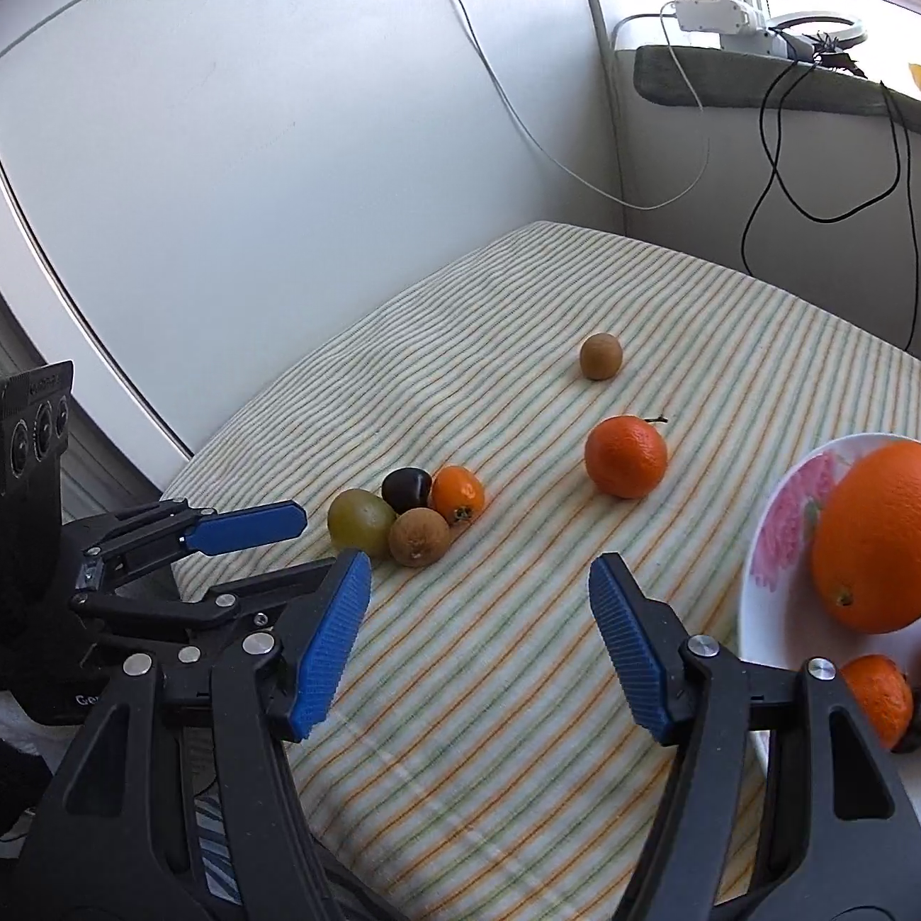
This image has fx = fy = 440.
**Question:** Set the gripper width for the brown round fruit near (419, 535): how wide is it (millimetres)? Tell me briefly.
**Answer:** The width across the brown round fruit near (419, 535) works out to 28 millimeters.

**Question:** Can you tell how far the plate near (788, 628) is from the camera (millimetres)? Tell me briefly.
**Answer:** The camera is separated from the plate near (788, 628) by 119 millimeters.

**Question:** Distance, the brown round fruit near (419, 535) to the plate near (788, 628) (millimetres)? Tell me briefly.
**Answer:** The distance from the brown round fruit near (419, 535) to the plate near (788, 628) is 155 millimeters.

